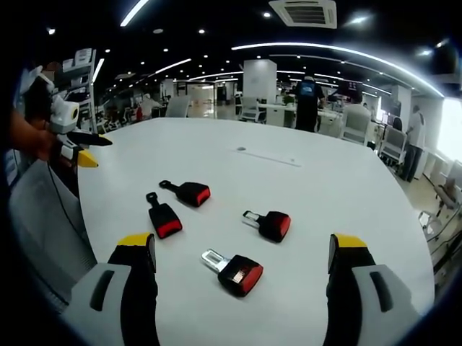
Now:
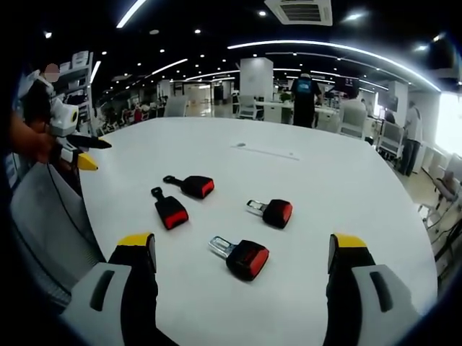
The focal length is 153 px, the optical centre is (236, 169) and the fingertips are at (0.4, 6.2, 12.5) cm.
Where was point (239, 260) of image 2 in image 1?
[231, 276]
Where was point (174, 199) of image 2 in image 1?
[168, 207]
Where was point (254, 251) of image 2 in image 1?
[247, 268]
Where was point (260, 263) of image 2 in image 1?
[253, 280]
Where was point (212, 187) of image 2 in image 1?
[208, 194]
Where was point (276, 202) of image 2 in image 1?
[273, 214]
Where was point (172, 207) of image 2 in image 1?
[166, 215]
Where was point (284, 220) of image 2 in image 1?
[281, 234]
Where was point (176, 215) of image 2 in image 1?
[169, 224]
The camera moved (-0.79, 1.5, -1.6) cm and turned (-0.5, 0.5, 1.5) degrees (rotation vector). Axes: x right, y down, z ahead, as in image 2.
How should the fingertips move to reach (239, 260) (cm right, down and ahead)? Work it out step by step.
In image 1: (231, 276)
Lens distortion: too large to triangulate
Estimated depth ≈ 17.8 cm
Right of the camera ≈ 0.4 cm
Down from the camera ≈ 12.2 cm
Offset = (right, down, depth) - fingertips = (0.4, 12.2, 17.8) - (0.4, 6.2, 12.5) = (0.0, 6.0, 5.3) cm
Between the fingers? no
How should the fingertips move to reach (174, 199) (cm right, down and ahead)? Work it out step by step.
In image 1: (168, 207)
Lens distortion: small
Corrected for the turn = (168, 207) rotated by (0.5, -0.5, -1.5) degrees = (168, 208)
Shift in y = 208 - 199 = 9 px, too small to triangulate
Estimated depth ≈ 30.0 cm
Right of the camera ≈ -13.1 cm
Down from the camera ≈ 6.3 cm
Offset = (right, down, depth) - fingertips = (-13.1, 6.3, 30.0) - (0.4, 6.2, 12.5) = (-13.5, 0.1, 17.5) cm
Between the fingers? no
